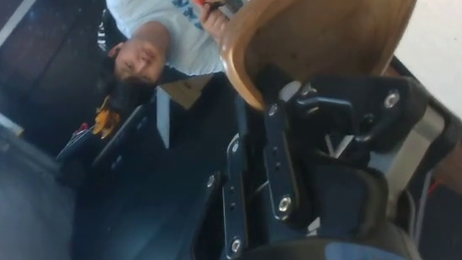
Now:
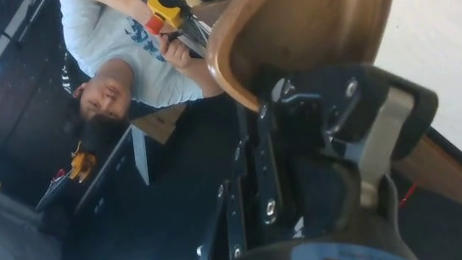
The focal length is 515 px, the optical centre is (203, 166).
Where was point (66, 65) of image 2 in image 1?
[104, 21]
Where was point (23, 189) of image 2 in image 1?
[44, 137]
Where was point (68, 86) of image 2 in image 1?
[103, 43]
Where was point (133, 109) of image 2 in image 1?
[165, 74]
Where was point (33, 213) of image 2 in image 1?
[52, 162]
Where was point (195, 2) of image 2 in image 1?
out of view
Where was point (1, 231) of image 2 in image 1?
[19, 176]
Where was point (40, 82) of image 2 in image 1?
[71, 33]
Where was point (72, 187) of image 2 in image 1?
[93, 142]
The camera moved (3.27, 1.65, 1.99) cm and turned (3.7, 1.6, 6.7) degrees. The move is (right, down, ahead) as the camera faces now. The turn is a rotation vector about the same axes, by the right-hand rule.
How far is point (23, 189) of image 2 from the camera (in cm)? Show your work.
In image 1: (44, 137)
Lens distortion: small
Without the rotation = (44, 137) rotated by (-3.7, -1.6, -6.7) degrees = (28, 190)
Shift in x = 28 - 23 = 5 px, too small to triangulate
Depth ≈ 467.8 cm
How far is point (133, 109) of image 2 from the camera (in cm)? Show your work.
In image 1: (165, 74)
Lens distortion: small
Without the rotation = (165, 74) rotated by (-3.7, -1.6, -6.7) degrees = (142, 114)
Shift in x = 142 - 133 = 9 px, too small to triangulate
Depth ≈ 206.1 cm
